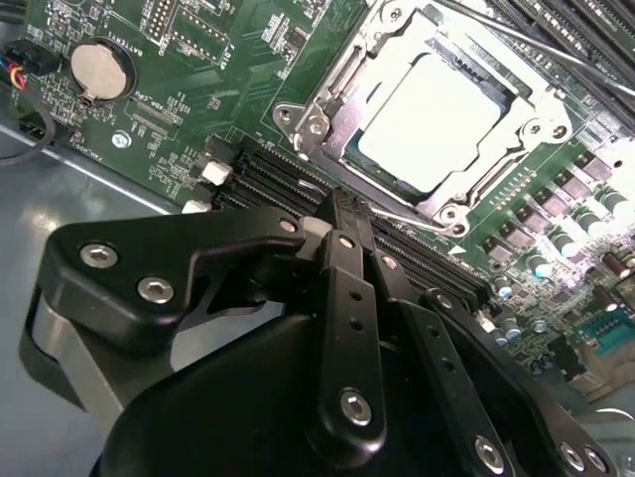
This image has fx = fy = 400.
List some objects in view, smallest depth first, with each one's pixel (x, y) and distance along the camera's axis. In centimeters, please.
1. black memory slot: [524, 17]; 13.2 cm
2. black cable connector: [35, 59]; 13.7 cm
3. green motherboard: [202, 72]; 14.8 cm
4. cylindrical capacitor: [615, 203]; 16.3 cm
5. cylindrical capacitor: [589, 222]; 17.0 cm
6. cylindrical capacitor: [565, 244]; 17.5 cm
7. cylindrical capacitor: [541, 268]; 18.3 cm
8. cylindrical capacitor: [610, 260]; 18.4 cm
9. cylindrical capacitor: [502, 285]; 19.3 cm
10. cylindrical capacitor: [603, 298]; 19.4 cm
11. cylindrical capacitor: [510, 328]; 20.8 cm
12. cylindrical capacitor: [497, 334]; 21.3 cm
13. cylindrical capacitor: [539, 325]; 21.3 cm
14. cylindrical capacitor: [546, 361]; 22.7 cm

